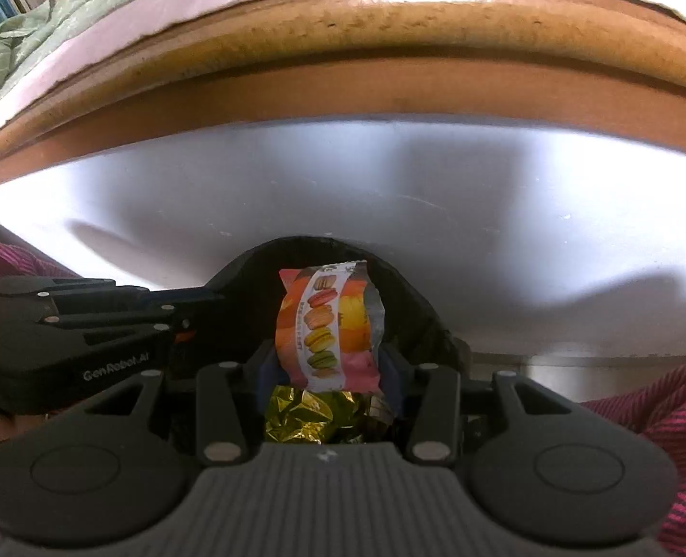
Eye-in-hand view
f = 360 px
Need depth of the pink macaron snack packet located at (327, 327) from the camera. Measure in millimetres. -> about 131 mm
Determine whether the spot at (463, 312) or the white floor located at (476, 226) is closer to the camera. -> the white floor located at (476, 226)
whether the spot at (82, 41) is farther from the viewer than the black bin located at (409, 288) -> no
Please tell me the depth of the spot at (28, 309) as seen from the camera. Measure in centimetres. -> about 13.4 cm
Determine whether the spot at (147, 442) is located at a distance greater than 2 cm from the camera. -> yes
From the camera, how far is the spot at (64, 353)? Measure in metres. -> about 0.106 m
